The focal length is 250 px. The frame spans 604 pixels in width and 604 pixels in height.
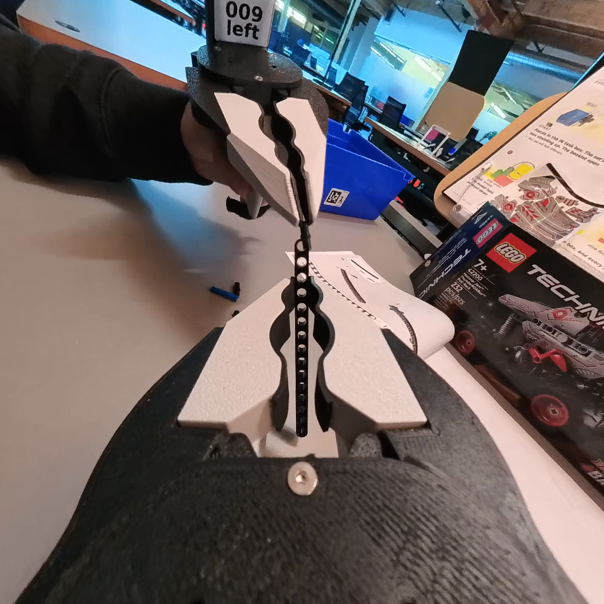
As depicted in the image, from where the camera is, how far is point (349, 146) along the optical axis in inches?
22.51

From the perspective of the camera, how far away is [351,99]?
354.5cm

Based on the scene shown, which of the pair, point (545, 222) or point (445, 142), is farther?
point (445, 142)

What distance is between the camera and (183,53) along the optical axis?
0.778 metres

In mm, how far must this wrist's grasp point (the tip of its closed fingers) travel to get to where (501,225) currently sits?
254

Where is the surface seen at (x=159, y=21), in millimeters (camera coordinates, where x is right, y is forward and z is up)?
(-604, 1076, 1192)

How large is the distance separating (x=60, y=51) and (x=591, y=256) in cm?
58.4

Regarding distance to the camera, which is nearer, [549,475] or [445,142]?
[549,475]

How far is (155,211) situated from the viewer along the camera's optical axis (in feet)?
0.850

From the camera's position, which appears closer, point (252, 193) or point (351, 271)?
point (252, 193)

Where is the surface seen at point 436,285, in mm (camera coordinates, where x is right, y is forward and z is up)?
(176, 331, 22)

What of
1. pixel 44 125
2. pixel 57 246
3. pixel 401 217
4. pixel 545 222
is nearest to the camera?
pixel 57 246

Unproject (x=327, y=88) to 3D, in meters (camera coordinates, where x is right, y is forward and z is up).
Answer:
(0.310, 3.026, 2.552)

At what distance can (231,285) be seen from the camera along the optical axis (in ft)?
0.767

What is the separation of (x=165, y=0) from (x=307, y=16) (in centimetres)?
446.9

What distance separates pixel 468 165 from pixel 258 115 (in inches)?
16.90

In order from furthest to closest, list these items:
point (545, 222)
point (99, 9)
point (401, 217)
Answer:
point (99, 9) > point (401, 217) > point (545, 222)

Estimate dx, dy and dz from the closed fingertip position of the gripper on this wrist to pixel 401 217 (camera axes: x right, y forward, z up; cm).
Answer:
(24.9, 48.3, 19.7)

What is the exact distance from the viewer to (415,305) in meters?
0.296

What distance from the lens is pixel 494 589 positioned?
38 mm

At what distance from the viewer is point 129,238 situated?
22.1 centimetres

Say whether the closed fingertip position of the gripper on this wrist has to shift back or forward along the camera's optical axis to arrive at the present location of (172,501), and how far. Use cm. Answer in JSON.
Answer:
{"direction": "back", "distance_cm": 10.6}

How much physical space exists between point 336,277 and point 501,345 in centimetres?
19.9

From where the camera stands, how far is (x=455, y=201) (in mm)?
417

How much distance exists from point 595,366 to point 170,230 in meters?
0.419

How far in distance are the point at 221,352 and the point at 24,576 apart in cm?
11.1

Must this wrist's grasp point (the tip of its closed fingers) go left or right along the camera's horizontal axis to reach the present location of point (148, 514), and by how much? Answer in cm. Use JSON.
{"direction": "left", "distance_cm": 2.7}
